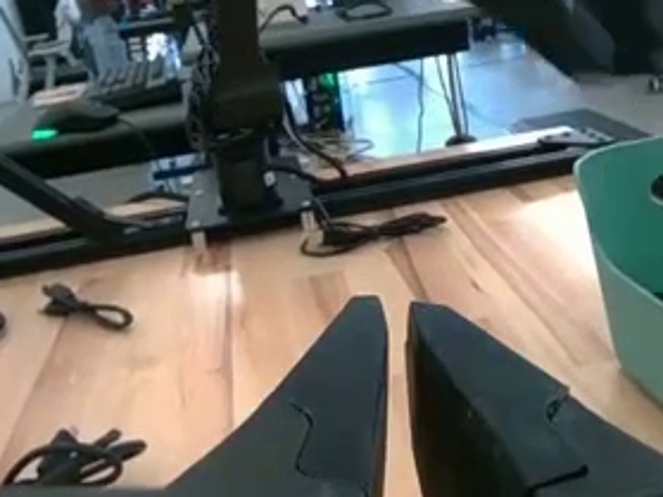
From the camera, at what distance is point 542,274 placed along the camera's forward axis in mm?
598

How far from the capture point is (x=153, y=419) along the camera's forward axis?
484mm

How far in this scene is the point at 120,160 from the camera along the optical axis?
1.041 meters

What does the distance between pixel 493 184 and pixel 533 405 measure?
29.29 inches

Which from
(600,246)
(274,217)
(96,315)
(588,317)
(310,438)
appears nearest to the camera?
(310,438)

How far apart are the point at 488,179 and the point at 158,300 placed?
360mm

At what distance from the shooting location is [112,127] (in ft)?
3.410

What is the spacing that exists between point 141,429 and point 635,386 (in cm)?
29.2

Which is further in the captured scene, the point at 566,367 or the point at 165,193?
the point at 165,193

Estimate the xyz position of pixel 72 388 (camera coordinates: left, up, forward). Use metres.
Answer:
(0.177, -0.095, 0.533)

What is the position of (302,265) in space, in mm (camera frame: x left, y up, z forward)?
(25, -14, 678)

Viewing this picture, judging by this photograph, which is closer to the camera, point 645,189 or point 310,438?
point 310,438

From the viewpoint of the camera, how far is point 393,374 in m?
0.492

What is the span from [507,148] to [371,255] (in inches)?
10.48

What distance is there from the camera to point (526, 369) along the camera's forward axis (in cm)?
8.2

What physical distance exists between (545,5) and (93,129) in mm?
866

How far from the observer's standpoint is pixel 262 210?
76.7cm

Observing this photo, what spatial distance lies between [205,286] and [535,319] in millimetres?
281

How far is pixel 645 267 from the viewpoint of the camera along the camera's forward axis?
45.6cm

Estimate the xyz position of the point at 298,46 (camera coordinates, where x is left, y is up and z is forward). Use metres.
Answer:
(0.049, 0.294, 1.102)

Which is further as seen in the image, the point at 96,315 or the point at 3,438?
the point at 96,315

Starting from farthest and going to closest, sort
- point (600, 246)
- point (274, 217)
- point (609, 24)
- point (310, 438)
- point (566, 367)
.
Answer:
point (274, 217) > point (566, 367) > point (600, 246) > point (609, 24) > point (310, 438)

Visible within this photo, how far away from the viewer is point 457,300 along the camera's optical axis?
57.5 centimetres
